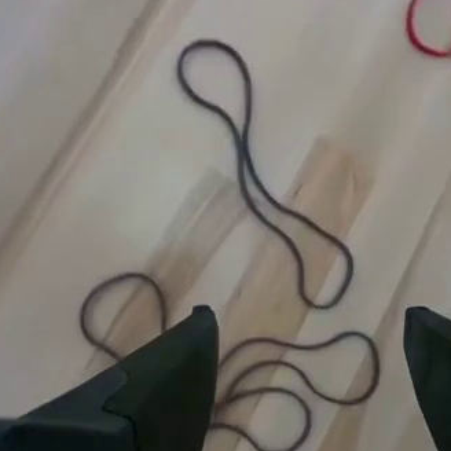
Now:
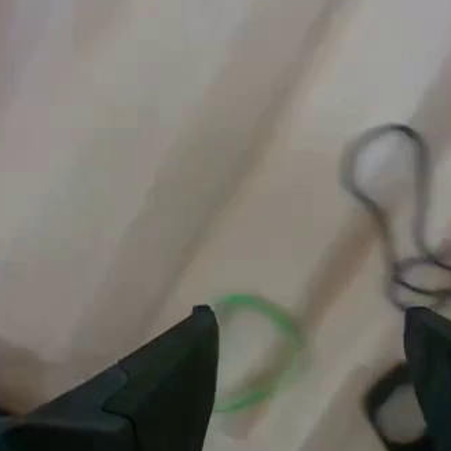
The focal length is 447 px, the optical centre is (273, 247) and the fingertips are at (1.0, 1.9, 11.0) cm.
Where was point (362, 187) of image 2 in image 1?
[99, 336]
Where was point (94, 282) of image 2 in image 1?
out of view
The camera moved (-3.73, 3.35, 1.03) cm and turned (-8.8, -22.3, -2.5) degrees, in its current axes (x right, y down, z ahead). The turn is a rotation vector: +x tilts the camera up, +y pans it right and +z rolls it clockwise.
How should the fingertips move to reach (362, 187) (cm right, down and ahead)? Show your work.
In image 1: (99, 336)
Lens distortion: small
With the camera's turn undone = (99, 336) rotated by (8.8, 22.3, 2.5) degrees = (281, 258)
Shift in x = 281 - 362 = -81 px
Pixels from centre = 281 - 273 = 8 px
Depth = (focal length * move right - pixels from centre * move ahead) / shift = (447 * (-3.73) - 8 * 1.03) / (-81) = (-1667.31 - 8.24) / (-81) = -1675.55 / (-81) = 20.7 cm
Right of the camera = (x - centre x) * depth / focal length = (362 - 273) * 20.7 / 447 = 4.1 cm
Down from the camera = (y - centre y) * depth / focal length = (187 - 247) * 20.7 / 447 = -2.8 cm
From the fingertips = (right, down, depth) - fingertips = (4.1, -2.8, 20.7) - (1.0, 1.9, 11.0) = (3.1, -4.7, 9.7) cm
Between the fingers? no
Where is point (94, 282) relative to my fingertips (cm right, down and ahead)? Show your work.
In image 1: out of view, so can't triangulate
Depth: about 21.2 cm
Right of the camera = (x - centre x) * depth / focal length = (94 - 273) * 21.2 / 447 = -8.5 cm
Down from the camera = (y - centre y) * depth / focal length = (282 - 247) * 21.2 / 447 = 1.7 cm
From the fingertips = (right, down, depth) - fingertips = (-8.5, 1.7, 21.2) - (1.0, 1.9, 11.0) = (-9.5, -0.2, 10.2) cm
Between the fingers? no
